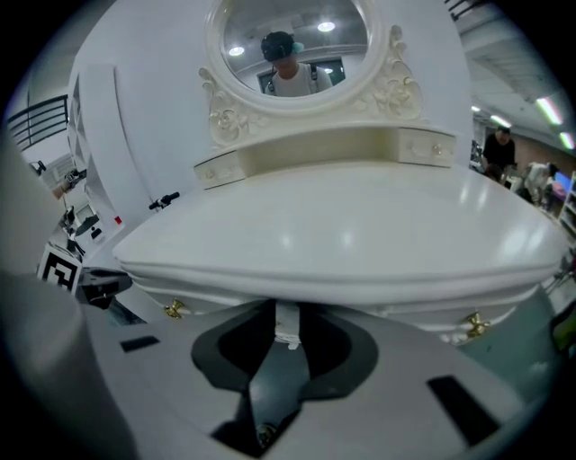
What's the camera depth reading for point 281,205? Roughly is fine. -> 14 centimetres
Depth reading at point 369,214? Roughly is fine. -> 11 centimetres
What's the camera's distance to point 201,244? Roughly is fine. -> 12 centimetres
point 180,240 or point 188,143 nearer to camera -> point 180,240
Is point 362,222 at less than 6 centimetres from the camera? Write 1 for yes and 0 for no. -> 0
Can you measure point 281,205 to point 362,222? Roughly is fine. -> 8 centimetres
